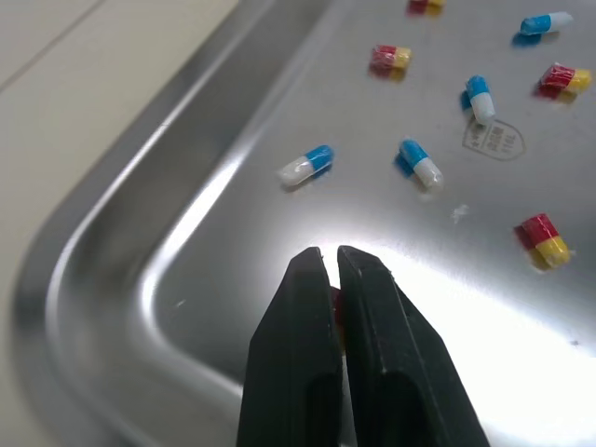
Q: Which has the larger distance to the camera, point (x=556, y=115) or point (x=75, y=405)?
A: point (x=556, y=115)
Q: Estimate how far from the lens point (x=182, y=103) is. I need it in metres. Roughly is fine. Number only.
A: 0.14
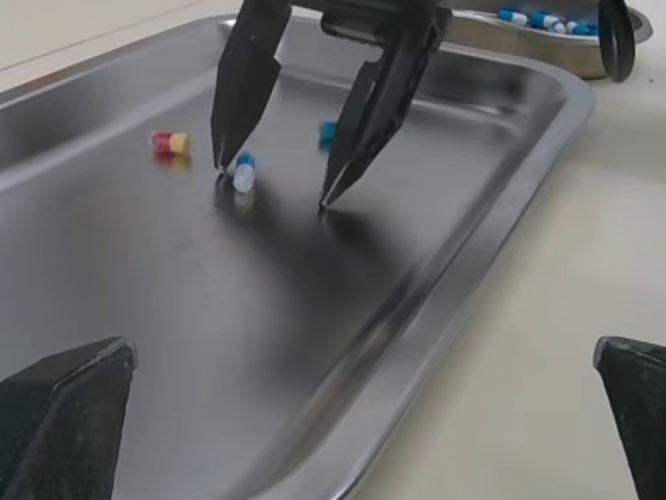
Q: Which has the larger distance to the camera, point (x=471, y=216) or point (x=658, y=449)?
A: point (x=471, y=216)
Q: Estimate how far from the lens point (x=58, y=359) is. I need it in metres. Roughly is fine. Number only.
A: 0.09
